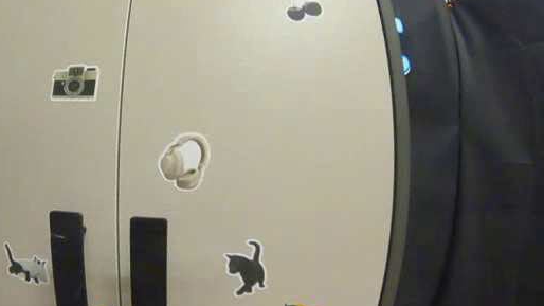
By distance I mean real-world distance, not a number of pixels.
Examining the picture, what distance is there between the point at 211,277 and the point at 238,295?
1.29 inches

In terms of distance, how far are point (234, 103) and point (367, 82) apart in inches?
5.03

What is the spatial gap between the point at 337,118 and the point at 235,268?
175mm

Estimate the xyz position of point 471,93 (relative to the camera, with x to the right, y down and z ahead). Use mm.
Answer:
(600, -194, 867)

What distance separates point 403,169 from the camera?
0.997 feet

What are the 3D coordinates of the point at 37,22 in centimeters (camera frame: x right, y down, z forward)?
(-22.9, -15.6, 26.0)

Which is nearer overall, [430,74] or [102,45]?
[102,45]

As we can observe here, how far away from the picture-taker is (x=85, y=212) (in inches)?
10.35

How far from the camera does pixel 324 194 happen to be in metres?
0.296

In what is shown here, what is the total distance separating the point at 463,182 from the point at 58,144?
3.093 ft

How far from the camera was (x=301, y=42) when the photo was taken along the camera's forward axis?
0.299m

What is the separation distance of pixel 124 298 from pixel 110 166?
0.464ft

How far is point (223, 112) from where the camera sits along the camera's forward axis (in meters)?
0.286

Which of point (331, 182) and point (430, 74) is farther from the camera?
point (430, 74)

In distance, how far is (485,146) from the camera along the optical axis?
2.692 feet

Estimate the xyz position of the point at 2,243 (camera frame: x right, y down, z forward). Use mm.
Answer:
(-261, 103, 245)

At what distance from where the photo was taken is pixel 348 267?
297 millimetres

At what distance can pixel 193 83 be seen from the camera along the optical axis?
0.931 ft

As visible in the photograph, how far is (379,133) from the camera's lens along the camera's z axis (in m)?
0.305

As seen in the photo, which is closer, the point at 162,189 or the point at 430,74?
the point at 162,189

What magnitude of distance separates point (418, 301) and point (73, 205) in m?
0.937
